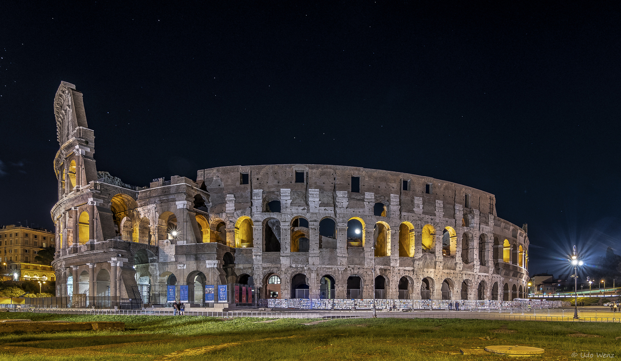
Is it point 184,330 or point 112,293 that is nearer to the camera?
point 184,330

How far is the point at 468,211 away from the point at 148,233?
34774 millimetres

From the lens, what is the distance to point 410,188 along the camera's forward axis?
5206 cm

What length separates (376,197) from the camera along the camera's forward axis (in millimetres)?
50156

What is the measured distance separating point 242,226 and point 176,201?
7.27m

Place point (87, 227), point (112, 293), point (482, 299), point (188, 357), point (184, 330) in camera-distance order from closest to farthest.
point (188, 357) < point (184, 330) < point (112, 293) < point (87, 227) < point (482, 299)

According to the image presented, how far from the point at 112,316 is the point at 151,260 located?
1552cm

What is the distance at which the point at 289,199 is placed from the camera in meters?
48.0

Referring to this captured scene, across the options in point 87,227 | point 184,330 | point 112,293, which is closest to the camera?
point 184,330

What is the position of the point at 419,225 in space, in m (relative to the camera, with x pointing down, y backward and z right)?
(4.65, -51.41, 11.18)

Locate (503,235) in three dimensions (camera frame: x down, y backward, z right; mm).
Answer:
(6797, -62219, 23967)

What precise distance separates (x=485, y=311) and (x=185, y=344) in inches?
1142

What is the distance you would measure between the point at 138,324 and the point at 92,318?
507 cm

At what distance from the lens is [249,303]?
145 ft

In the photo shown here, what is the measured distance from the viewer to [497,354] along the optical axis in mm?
14180

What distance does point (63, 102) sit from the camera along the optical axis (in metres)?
54.9

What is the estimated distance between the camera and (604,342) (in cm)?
1686

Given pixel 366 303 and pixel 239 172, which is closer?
pixel 366 303

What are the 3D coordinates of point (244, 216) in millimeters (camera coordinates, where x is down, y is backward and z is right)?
(3466, -48250, -6367)

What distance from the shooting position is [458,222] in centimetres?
5472

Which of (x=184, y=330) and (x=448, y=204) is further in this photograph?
(x=448, y=204)

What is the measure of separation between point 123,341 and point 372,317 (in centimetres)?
1605

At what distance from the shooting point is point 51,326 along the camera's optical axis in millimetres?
23156
